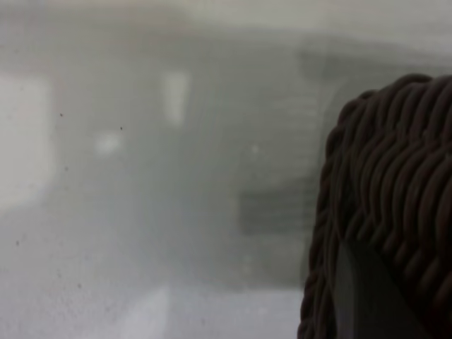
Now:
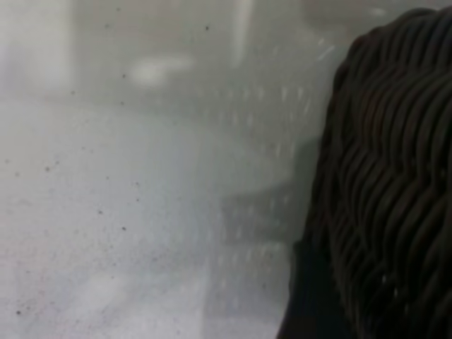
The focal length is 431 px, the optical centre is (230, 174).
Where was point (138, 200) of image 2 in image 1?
[85, 260]
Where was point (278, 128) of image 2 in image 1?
[189, 190]
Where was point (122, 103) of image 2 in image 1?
[64, 189]
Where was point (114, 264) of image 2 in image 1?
[73, 314]
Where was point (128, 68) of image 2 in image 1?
[65, 164]
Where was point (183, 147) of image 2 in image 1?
[116, 214]
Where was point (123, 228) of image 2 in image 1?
[77, 284]
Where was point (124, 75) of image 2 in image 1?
[63, 169]
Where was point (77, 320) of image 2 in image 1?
out of view
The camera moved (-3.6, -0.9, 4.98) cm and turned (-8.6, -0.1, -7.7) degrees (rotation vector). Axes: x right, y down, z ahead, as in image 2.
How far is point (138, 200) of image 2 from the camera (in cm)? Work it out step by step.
Match in image 1: (85, 260)
Lens distortion: small
With the camera's turn undone = (85, 260) rotated by (8.6, 0.1, 7.7) degrees = (82, 175)
Disparity in x = 82 - 138 = -56 px
Pixels from centre = 82 - 230 = -148 px
Depth = (focal length · move right - pixels from centre · move ahead) / disparity = (431 · (-3.6) - (-148) · 4.98) / (-56) = (-1551.6 - (-737.04)) / (-56) = -814.56 / (-56) = 14.5 cm
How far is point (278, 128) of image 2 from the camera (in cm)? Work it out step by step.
Match in image 1: (189, 190)
Lens distortion: small
With the camera's turn undone = (189, 190) rotated by (8.6, 0.1, 7.7) degrees = (192, 120)
Disparity in x = 192 - 278 = -86 px
Pixels from centre = 192 - 230 = -38 px
Depth = (focal length · move right - pixels from centre · move ahead) / disparity = (431 · (-3.6) - (-38) · 4.98) / (-86) = (-1551.6 - (-189.24)) / (-86) = -1362.36 / (-86) = 15.8 cm
